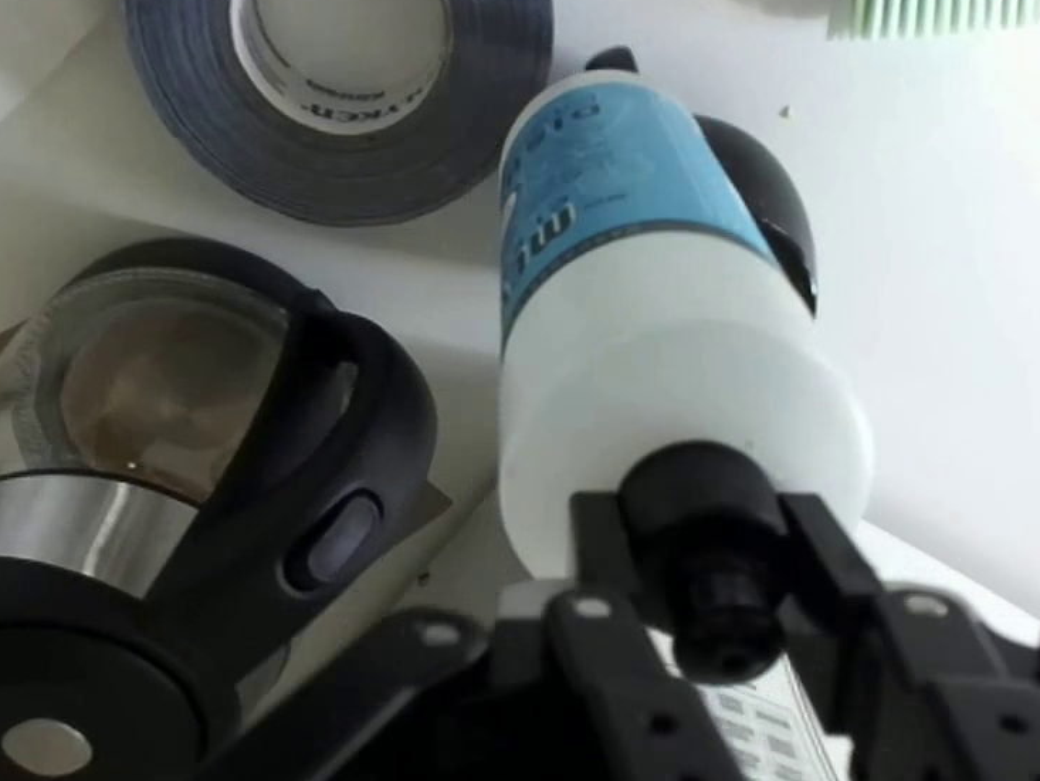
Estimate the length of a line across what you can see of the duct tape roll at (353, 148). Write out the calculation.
Actual span ≈ 14.9 cm
Edges: (141, 79), (545, 79)
Span in the image = 545 - 141 = 404 px
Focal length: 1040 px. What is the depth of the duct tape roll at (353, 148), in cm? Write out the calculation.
Depth = focal length · actual span / span in the image = 1040 · 14.9 / 404 = 38.4 cm
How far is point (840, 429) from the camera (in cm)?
17.7
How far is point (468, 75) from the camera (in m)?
0.384
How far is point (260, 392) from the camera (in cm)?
41.5
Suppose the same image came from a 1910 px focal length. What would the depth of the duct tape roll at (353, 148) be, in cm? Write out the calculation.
Depth = focal length · actual span / span in the image = 1910 · 14.9 / 404 = 70.4 cm
